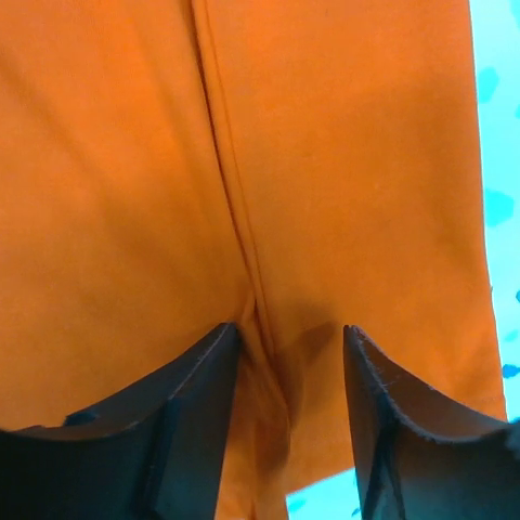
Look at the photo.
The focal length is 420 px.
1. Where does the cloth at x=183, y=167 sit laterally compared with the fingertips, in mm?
32 mm left
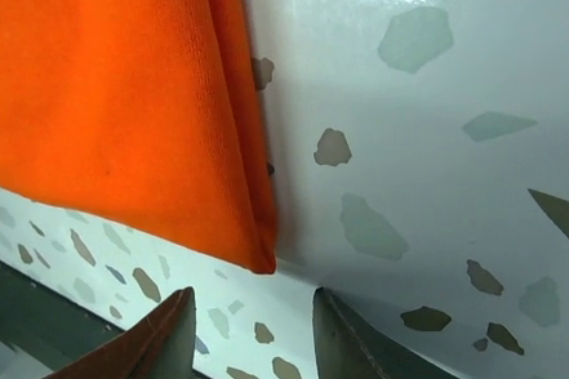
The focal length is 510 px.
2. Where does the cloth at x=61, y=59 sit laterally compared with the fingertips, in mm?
49 mm left
